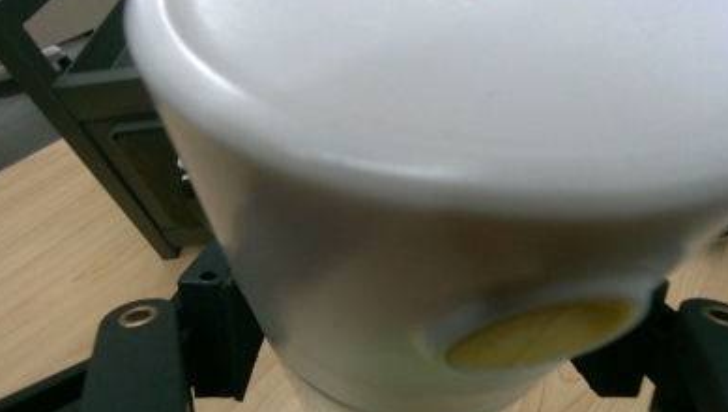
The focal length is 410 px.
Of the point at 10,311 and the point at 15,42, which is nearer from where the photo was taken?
the point at 15,42

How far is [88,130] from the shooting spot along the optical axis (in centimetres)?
19.9

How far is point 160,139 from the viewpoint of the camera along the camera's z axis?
0.200m

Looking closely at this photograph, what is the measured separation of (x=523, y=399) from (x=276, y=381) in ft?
0.443

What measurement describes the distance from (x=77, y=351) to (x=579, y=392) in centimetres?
28.2

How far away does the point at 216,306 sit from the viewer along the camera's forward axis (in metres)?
0.075

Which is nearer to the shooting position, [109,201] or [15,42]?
[15,42]

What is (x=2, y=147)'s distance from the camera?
1.360 m

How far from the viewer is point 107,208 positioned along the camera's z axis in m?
0.310

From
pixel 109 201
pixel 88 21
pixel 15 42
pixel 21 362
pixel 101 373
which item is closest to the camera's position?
pixel 101 373

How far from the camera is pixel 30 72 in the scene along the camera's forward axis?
0.171 m

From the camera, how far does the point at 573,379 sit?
221mm

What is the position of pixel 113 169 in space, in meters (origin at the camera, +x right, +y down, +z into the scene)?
(-0.137, -0.020, 0.218)

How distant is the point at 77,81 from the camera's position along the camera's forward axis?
17.9 cm

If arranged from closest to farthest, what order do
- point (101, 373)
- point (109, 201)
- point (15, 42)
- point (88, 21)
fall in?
point (101, 373) → point (15, 42) → point (109, 201) → point (88, 21)

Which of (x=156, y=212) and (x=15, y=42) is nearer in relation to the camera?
(x=15, y=42)

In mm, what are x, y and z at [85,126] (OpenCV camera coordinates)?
(-138, -39, 197)

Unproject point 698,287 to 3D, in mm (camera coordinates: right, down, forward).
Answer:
(192, 47, 234)

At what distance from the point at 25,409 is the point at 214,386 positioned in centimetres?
2.8

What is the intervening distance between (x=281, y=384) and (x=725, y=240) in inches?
11.14

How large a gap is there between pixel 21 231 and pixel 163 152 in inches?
7.53

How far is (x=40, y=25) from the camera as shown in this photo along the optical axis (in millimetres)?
1179

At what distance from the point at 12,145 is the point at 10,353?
1.550 metres
